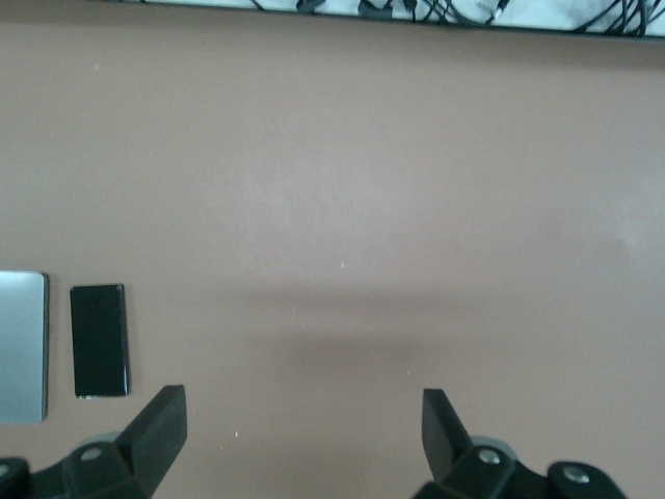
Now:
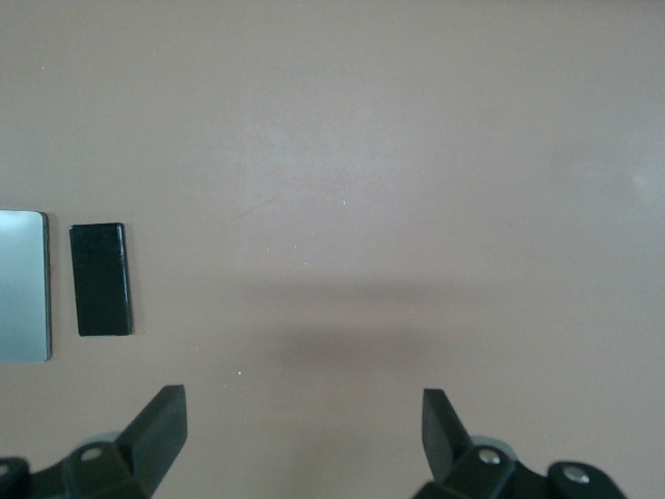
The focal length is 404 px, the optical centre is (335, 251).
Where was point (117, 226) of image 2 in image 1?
[118, 286]
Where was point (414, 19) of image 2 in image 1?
[411, 86]
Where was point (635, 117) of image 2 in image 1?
[628, 180]
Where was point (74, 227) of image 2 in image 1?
[75, 288]
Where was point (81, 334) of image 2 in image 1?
[77, 395]
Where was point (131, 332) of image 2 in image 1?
[128, 392]
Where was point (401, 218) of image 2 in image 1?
[400, 279]
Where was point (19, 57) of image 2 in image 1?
[28, 123]
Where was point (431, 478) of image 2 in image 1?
on the gripper
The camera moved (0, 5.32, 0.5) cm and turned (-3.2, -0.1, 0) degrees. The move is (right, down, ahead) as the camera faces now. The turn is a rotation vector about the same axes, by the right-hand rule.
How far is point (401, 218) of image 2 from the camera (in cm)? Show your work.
Same point in image 1: (400, 279)
Lens distortion: small
Corrected for the turn = (400, 279) rotated by (3.2, 0.1, 0) degrees = (401, 256)
Disparity in y = 256 − 218 = 38 px
Pixels from centre = 256 − 251 = 5 px
Depth = (focal length × move down − pixels from centre × move ahead) / disparity = (404 × 5.32 − 5 × 0.5) / 38 = (2149.28 − 2.5) / 38 = 2146.78 / 38 = 56.5 cm
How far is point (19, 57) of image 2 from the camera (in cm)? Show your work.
Same point in image 1: (28, 123)
Lens distortion: small
Corrected for the turn = (28, 123) rotated by (3.2, 0.1, 0) degrees = (23, 98)
Disparity in y = 98 − 57 = 41 px
Pixels from centre = 98 − 251 = -153 px
Depth = (focal length × move down − pixels from centre × move ahead) / disparity = (404 × 5.32 − (-153) × 0.5) / 41 = (2149.28 − (-76.5)) / 41 = 2225.78 / 41 = 54.3 cm
